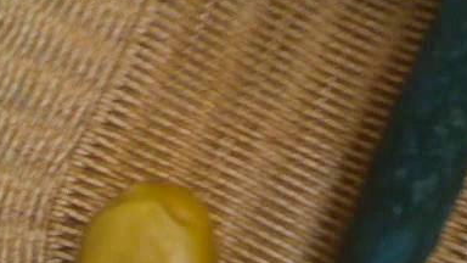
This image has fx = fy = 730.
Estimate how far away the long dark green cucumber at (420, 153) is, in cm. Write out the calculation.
Physical span: about 3.2 cm
Endpoints: (385, 135), (465, 176)
Apparent span = sqrt((465 - 385)^2 + (176 - 135)^2) = 90 px
Depth = focal length * physical span / apparent span = 730 * 3.2 / 90 = 26.0 cm
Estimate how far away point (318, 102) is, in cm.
31.0
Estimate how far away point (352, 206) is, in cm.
30.3
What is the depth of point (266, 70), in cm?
31.6
